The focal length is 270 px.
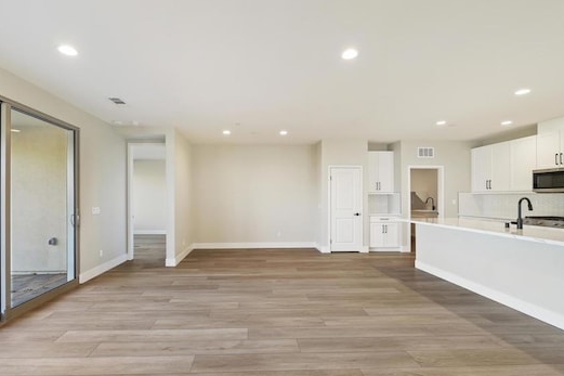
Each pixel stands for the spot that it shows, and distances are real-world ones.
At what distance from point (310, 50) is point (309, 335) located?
2.70 metres

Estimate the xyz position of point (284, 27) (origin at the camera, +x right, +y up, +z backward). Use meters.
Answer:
(0.00, 1.26, -2.09)

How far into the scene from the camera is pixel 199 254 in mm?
6215

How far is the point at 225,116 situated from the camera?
175 inches

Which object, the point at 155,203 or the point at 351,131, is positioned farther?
the point at 155,203

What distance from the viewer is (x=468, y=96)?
389cm

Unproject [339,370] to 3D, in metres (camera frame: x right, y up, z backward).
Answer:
(0.43, -1.42, -2.24)

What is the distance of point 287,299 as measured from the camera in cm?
364

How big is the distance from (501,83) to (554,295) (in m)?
2.39

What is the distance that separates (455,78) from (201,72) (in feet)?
9.35

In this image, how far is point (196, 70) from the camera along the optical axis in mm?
2757

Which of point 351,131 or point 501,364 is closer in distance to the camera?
point 501,364

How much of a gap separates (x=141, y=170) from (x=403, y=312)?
9.09 meters

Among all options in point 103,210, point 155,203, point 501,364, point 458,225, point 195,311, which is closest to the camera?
point 501,364

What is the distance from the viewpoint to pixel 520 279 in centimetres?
352

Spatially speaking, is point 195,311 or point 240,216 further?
point 240,216

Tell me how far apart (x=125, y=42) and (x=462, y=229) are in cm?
419

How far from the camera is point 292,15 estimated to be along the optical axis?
1.95 m

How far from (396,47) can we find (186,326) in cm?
339

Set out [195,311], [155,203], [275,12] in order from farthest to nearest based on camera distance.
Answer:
1. [155,203]
2. [195,311]
3. [275,12]

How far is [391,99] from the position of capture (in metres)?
3.86

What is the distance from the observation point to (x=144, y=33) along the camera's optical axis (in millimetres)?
2065

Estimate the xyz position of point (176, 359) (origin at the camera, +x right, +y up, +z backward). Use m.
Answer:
(-0.90, -1.43, -2.26)
